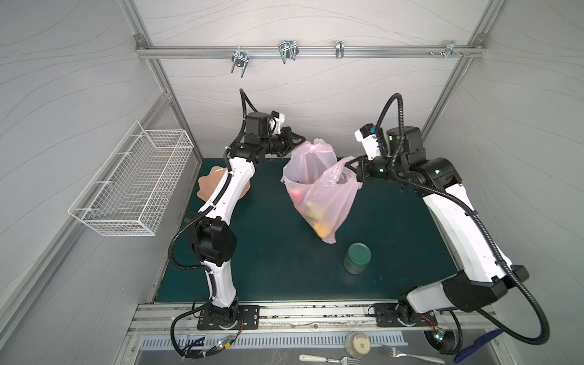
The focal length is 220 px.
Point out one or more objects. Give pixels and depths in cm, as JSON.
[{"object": "metal crossbar rail", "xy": [439, 50], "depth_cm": 81.7}]
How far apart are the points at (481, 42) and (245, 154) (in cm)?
93.3
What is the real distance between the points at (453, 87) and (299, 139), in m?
0.717
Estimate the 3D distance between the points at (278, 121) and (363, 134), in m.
0.297
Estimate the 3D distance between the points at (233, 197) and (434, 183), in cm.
43.7
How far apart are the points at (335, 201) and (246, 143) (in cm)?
34.3
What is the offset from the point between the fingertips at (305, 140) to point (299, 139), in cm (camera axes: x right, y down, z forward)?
-2.1, -0.1, -1.0
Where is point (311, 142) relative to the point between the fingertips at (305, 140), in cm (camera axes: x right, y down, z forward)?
1.8, 1.3, -3.0
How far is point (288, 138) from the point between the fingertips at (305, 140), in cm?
10.1
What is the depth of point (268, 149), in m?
0.691
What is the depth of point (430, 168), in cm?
44.8
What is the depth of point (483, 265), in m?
0.403
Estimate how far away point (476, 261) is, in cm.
41.3
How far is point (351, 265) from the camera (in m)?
0.788
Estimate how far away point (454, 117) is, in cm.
95.2
